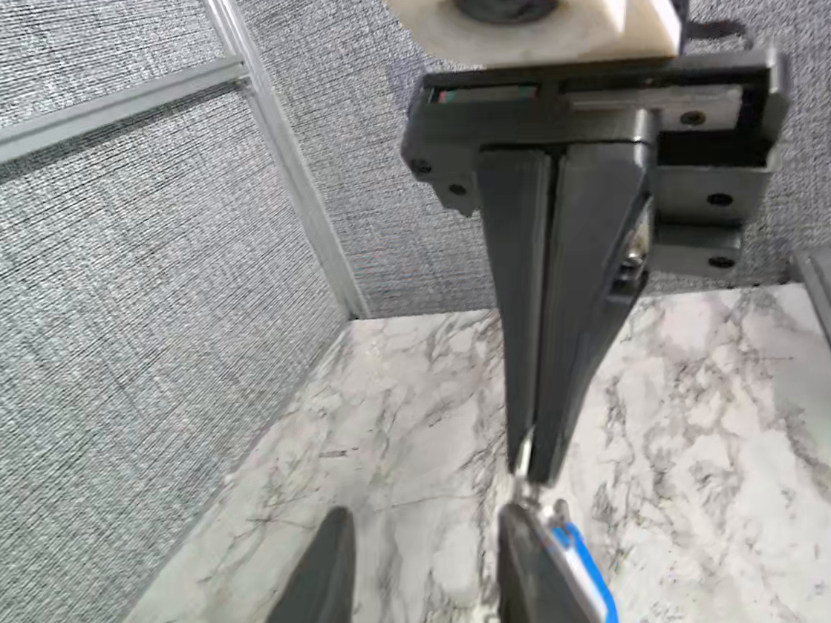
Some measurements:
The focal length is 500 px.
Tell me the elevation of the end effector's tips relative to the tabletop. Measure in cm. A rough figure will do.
Approx. 34 cm.
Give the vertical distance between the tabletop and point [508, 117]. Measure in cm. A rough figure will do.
Approx. 39 cm.
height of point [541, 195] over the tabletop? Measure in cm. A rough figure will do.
Approx. 37 cm.
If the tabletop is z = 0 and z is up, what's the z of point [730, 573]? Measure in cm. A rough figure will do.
Approx. 0 cm.
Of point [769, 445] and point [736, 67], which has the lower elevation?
Point [769, 445].
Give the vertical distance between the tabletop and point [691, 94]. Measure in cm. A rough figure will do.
Approx. 38 cm.
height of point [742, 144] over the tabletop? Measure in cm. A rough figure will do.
Approx. 37 cm.
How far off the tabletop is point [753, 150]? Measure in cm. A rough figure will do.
Approx. 36 cm.
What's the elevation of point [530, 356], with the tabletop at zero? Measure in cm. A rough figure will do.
Approx. 34 cm.
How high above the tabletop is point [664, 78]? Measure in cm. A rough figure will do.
Approx. 39 cm.
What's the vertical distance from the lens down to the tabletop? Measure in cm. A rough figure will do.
Approx. 42 cm.
